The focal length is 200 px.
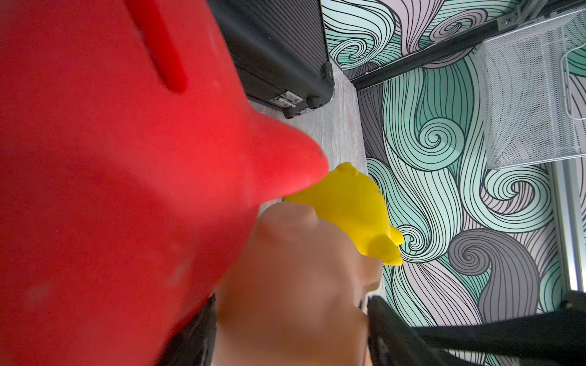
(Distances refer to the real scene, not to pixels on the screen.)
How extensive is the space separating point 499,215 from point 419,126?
0.31 meters

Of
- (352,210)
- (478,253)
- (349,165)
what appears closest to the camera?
(352,210)

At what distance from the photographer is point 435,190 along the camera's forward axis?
626 millimetres

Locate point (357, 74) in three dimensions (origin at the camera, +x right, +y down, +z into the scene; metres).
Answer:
(0.221, -0.337, 0.656)

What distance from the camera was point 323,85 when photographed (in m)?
0.22

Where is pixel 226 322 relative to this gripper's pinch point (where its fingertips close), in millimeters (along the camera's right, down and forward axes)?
(-29, 9, 0)

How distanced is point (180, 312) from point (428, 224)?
0.75 m

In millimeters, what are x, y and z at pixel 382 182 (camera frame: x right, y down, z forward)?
(321, -13, 698)

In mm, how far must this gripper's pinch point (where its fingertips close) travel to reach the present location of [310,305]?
10

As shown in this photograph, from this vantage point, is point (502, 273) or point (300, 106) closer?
point (300, 106)

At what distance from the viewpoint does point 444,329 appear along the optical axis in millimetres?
115

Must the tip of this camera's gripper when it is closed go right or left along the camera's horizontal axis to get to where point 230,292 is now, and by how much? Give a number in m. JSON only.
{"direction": "left", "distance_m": 0.028}

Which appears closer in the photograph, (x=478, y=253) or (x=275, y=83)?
(x=275, y=83)

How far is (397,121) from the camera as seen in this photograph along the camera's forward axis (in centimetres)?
65.9

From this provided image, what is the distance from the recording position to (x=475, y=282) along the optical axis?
59.6cm

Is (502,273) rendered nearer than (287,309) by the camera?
No

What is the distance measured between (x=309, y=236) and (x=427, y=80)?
2.338ft

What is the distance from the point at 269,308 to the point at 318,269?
29mm

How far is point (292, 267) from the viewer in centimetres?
10.3

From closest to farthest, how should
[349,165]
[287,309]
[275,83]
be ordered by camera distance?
[287,309] < [275,83] < [349,165]

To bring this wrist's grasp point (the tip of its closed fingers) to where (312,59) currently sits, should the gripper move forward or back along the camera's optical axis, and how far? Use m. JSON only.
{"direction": "forward", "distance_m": 0.110}

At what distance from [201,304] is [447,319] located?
0.85 m

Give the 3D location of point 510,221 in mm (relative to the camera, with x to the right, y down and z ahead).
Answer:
(595, 85, 547)

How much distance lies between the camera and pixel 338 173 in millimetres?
228

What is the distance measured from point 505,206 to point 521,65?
0.32 m

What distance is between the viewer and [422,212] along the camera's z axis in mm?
649

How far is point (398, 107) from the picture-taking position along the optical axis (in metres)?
0.66
